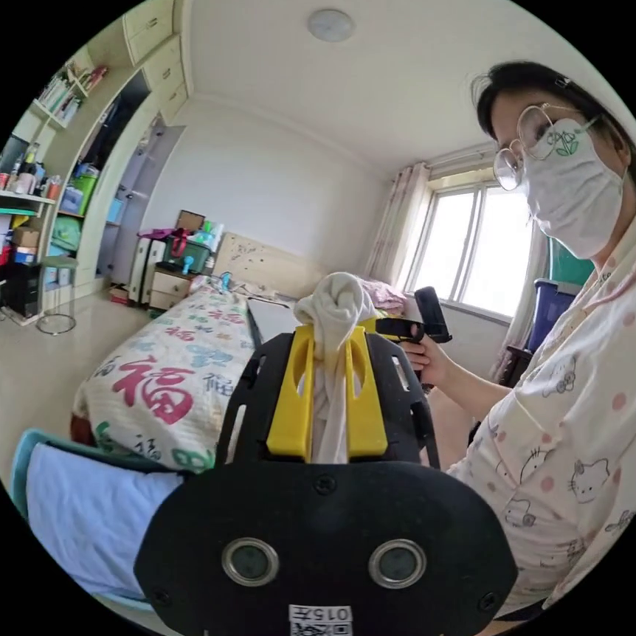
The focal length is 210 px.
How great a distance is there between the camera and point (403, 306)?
2669 mm

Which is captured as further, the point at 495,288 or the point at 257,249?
the point at 257,249

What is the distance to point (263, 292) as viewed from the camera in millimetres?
2913

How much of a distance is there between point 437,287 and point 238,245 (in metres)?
3.046

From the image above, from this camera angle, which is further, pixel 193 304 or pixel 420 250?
pixel 420 250

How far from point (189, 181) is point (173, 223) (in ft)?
2.435

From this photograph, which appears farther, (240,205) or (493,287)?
(240,205)

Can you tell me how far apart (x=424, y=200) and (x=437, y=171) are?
57.0 centimetres

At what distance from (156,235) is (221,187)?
131.9 centimetres

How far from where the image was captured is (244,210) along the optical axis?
119.86 inches

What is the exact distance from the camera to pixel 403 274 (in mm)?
3088

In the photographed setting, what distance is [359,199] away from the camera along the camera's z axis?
3.607 meters

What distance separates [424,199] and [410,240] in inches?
33.51

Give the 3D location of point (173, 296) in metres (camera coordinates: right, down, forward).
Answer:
(-1.911, -0.293, 2.373)

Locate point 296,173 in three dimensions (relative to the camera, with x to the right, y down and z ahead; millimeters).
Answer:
(-408, -2560, 3159)

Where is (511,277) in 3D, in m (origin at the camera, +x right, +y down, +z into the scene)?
(2.143, -0.476, 1.649)

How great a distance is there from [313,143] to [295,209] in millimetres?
1430

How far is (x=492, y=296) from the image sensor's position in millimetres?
1844

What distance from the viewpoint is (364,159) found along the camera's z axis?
3339 mm

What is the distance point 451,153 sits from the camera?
2171 mm

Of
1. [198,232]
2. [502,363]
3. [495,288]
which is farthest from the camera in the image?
[198,232]

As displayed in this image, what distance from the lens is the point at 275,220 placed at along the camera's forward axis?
10.626 ft

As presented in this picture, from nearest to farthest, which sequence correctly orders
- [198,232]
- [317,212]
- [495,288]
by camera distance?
1. [495,288]
2. [198,232]
3. [317,212]
